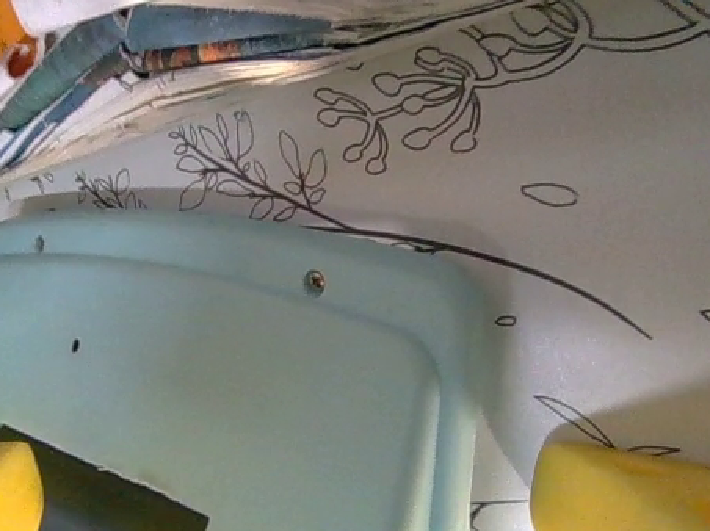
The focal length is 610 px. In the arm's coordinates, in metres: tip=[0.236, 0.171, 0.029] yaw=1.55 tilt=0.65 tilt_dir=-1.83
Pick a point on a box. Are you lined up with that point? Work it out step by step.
Box: at (232, 392)
Going straight down, the gripper lands at: (291, 467)
Gap right in the image ≈ -0.010 m
Gap up in the image ≈ 0.011 m
Image right, in the arm's axes = (cos(yaw), sin(yaw)) = (cos(1.55), sin(1.55)) = (0.021, 1.000)
Image up, in the arm's axes = (-sin(yaw), cos(yaw)) = (-1.000, 0.021)
Move = gap right × image right + gap up × image up = -0.010 × (0.021, 1.000) + 0.011 × (-1.000, 0.021) = (-0.011, -0.010) m
New position = tip + move = (0.236, 0.171) + (-0.011, -0.010) = (0.225, 0.161) m
Length of the move = √((-0.011)² + (-0.010)²) = 0.015 m
Lined up (within 0.02 m)? 0.015 < 0.02, so yes
